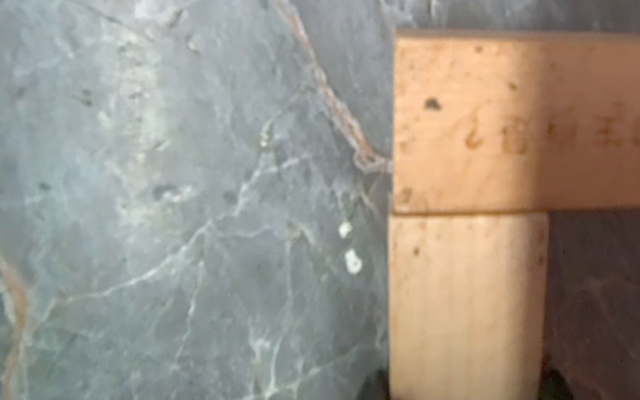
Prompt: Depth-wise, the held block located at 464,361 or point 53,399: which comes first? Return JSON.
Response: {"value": "held block located at 464,361"}

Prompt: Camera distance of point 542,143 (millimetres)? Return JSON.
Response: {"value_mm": 76}

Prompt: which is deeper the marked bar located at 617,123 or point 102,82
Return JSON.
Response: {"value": "point 102,82"}

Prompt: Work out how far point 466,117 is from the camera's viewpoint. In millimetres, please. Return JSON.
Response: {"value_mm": 76}

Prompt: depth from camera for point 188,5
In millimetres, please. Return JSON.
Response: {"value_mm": 89}

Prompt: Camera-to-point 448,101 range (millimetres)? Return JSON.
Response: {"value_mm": 75}

